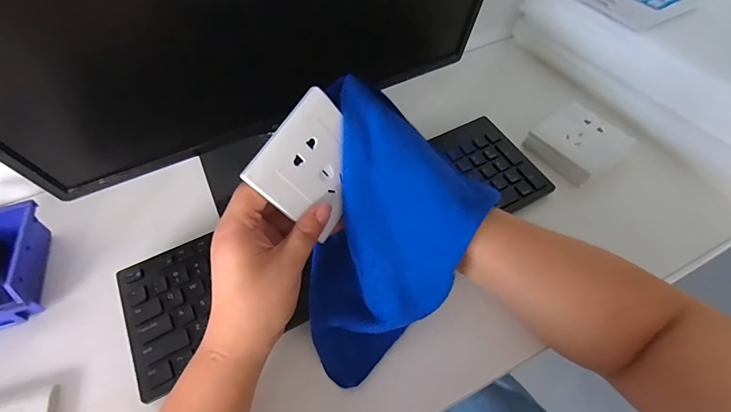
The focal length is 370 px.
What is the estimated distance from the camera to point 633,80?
1.480ft

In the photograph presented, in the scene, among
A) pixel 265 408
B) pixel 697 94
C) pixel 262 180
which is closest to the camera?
pixel 262 180

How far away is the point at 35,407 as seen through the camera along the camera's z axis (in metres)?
0.30

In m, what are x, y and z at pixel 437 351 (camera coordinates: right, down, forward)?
(0.070, 0.143, 0.365)

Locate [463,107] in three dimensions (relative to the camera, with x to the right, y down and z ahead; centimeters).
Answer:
(15.9, -16.0, 60.1)

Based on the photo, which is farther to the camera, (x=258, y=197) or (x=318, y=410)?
(x=318, y=410)

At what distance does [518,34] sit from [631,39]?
17.1cm

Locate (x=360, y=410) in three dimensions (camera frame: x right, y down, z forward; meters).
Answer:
(-0.004, 0.191, 0.347)

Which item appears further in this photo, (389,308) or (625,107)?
(625,107)

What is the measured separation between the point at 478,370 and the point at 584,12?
44.5cm

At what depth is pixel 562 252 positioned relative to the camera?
0.30 meters

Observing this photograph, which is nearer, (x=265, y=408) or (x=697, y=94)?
(x=265, y=408)

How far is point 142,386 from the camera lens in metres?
0.30

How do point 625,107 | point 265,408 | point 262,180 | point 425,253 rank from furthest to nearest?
1. point 625,107
2. point 265,408
3. point 425,253
4. point 262,180

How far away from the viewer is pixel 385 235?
11.60 inches

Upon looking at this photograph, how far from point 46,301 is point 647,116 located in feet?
2.30

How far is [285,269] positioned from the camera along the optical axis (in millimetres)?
252

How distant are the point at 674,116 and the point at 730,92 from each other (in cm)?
7.6

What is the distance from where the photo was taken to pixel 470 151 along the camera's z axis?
439 mm

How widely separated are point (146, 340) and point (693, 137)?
2.019 ft

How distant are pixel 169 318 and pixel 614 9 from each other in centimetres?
58.9

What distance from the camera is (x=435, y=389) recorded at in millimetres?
357

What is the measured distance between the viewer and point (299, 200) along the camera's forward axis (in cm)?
27.8
